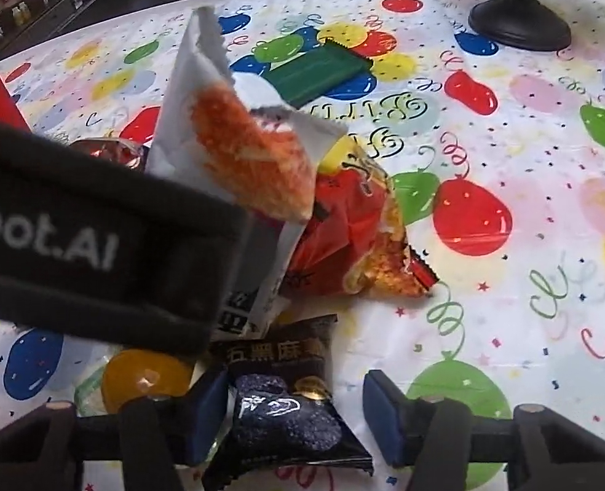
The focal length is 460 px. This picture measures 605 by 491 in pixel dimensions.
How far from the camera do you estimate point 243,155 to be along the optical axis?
11.3 centimetres

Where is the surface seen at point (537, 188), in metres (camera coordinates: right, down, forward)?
(0.126, -0.032, 0.223)

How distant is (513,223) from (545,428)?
0.496 ft

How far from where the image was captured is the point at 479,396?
16.0 cm

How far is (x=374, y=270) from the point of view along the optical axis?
18.2 cm

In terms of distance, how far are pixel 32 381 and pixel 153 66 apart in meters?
0.31

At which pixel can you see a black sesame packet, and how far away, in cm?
(288, 407), 14.1 cm

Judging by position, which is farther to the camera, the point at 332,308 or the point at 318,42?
the point at 318,42

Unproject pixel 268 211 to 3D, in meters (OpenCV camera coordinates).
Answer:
(-0.009, -0.009, 0.120)

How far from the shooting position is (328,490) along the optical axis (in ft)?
0.48

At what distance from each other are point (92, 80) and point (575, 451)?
0.48 metres

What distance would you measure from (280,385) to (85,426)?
77 mm

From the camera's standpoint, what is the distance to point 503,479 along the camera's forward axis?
0.448ft

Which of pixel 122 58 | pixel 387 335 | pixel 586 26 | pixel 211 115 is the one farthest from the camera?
pixel 122 58

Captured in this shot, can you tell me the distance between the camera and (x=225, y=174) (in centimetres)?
11.6

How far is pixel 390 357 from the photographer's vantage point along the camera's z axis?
0.18m

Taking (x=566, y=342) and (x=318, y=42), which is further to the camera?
(x=318, y=42)

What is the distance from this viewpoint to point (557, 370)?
0.16 meters
